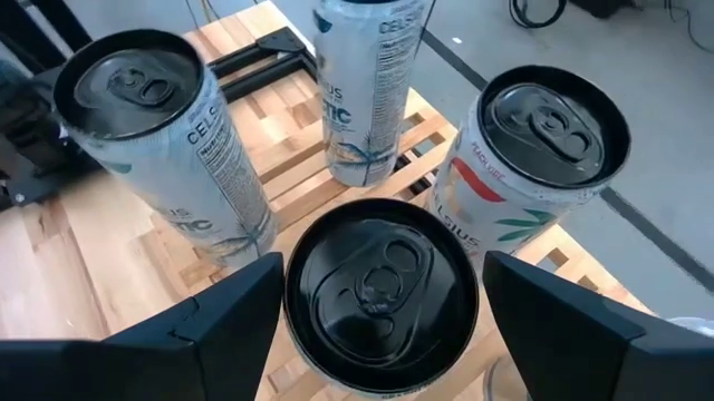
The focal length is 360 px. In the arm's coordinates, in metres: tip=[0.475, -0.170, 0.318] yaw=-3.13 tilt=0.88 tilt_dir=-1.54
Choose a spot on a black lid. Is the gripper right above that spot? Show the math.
Black lid: pixel (383, 283)
Going straight down, the gripper lands at: (387, 269)
Error right in the image ~ -0.002 m
Error up in the image ~ -0.004 m
Image right, in the arm's axes = (cos(yaw), sin(yaw)) = (cos(-3.13), sin(-3.13)) = (-1.000, -0.012)
Image up, in the arm's axes = (-sin(yaw), cos(yaw)) = (0.012, -1.000)
Move = error right * image right + error up * image up = -0.002 * (-1.000, -0.012) + (-0.004) * (0.012, -1.000) = (0.002, 0.004) m
New position = tip + move = (0.475, -0.170) + (0.002, 0.004) = (0.477, -0.166) m
Length of the move = sqrt(0.002**2 + 0.004**2) = 0.004 m
Lined up (within 0.02 m)? 0.004 < 0.02, so yes
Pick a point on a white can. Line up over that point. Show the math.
White can: pixel (156, 133)
Going straight down, the gripper lands at: (387, 269)
Error right in the image ~ -0.079 m
Error up in the image ~ 0.046 m
Image right, in the arm's axes = (cos(yaw), sin(yaw)) = (cos(-3.13), sin(-3.13)) = (-1.000, -0.012)
Image up, in the arm's axes = (-sin(yaw), cos(yaw)) = (0.012, -1.000)
Move = error right * image right + error up * image up = -0.079 * (-1.000, -0.012) + 0.046 * (0.012, -1.000) = (0.080, -0.045) m
New position = tip + move = (0.475, -0.170) + (0.080, -0.045) = (0.555, -0.215) m
Length of the move = sqrt(0.080**2 + (-0.045)**2) = 0.092 m
Lined up before moving (within 0.02 m)? 0.092 >= 0.02, so no
